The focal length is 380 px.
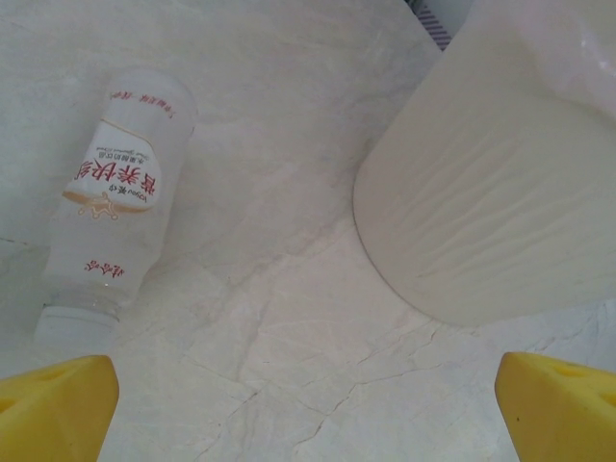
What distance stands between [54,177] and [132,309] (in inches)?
4.66

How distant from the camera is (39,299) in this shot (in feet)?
0.801

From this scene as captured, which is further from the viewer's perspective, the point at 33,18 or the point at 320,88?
the point at 320,88

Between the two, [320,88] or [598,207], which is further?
[320,88]

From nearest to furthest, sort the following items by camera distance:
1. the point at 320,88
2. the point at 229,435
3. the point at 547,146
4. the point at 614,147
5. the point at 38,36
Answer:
the point at 614,147, the point at 547,146, the point at 229,435, the point at 38,36, the point at 320,88

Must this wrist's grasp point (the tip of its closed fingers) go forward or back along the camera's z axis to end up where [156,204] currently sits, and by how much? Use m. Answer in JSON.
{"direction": "forward", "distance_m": 0.141}

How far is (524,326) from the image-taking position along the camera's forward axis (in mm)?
393

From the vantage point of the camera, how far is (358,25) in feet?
1.731

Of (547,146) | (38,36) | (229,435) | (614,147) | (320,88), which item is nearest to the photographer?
(614,147)

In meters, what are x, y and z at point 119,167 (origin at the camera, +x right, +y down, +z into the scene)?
(-0.114, -0.040, 0.234)

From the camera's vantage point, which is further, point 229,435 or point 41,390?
point 229,435

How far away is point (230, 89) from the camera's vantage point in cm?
38.6

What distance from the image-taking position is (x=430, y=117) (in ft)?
0.853

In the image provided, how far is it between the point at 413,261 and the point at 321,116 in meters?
0.200

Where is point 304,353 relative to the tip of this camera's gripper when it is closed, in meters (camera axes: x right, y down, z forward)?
(0.001, 0.059, 0.202)

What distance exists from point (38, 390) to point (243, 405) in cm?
21.2

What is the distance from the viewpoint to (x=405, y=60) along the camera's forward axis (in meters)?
0.533

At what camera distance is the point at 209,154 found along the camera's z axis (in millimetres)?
342

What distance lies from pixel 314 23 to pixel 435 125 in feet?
1.045

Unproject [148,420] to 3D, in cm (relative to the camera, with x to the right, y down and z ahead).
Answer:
(-9.8, 11.9, 23.8)

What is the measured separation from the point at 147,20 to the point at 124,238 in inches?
11.10

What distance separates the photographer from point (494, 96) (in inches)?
8.16

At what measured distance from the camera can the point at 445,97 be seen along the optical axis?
24.6 centimetres

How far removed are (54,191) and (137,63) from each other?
0.509ft

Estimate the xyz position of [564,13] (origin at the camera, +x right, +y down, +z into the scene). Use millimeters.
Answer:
(118, -98, 168)

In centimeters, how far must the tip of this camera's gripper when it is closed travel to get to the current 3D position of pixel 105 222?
17.5

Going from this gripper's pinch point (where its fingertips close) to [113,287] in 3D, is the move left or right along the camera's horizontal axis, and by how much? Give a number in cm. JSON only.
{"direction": "left", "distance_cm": 10.9}
